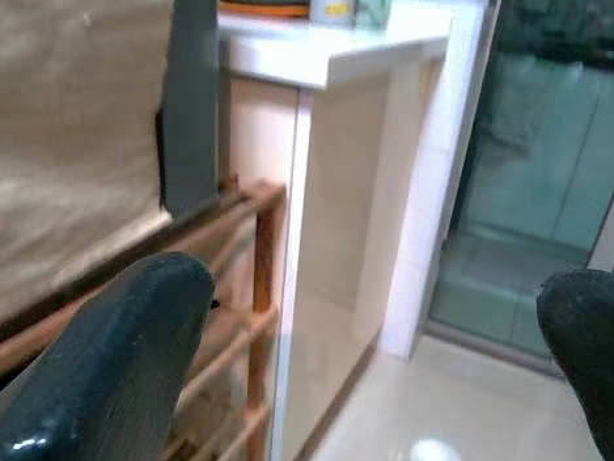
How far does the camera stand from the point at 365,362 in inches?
52.92

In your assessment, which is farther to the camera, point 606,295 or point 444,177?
point 444,177

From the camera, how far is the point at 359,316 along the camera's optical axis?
1.071m

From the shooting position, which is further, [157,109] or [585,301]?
[157,109]

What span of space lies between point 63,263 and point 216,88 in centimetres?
23.5

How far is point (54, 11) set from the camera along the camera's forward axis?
1.083 feet

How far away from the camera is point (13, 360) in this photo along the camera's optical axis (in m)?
0.372

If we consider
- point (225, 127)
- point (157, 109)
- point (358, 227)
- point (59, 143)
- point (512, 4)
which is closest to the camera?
point (59, 143)

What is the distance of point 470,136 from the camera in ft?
4.044

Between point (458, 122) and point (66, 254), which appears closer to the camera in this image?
point (66, 254)

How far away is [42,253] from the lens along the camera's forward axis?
14.78 inches

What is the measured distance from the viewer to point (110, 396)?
0.064 meters

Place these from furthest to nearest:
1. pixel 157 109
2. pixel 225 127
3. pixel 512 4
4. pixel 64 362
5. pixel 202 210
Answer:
pixel 512 4
pixel 225 127
pixel 202 210
pixel 157 109
pixel 64 362

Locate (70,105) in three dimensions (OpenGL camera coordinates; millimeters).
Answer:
(-159, 84, -367)

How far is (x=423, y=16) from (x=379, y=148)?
327 mm

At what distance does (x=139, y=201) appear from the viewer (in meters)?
0.459

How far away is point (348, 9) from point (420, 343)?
89.1 centimetres

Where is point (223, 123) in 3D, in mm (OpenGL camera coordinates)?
(-106, 135, -680)

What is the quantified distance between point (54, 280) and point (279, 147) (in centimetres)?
34.1

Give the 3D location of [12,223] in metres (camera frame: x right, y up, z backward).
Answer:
(-0.189, 0.005, -0.350)

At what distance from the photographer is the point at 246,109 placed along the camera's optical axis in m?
0.660

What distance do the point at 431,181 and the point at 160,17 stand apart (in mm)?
824

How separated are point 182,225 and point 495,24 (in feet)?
2.944
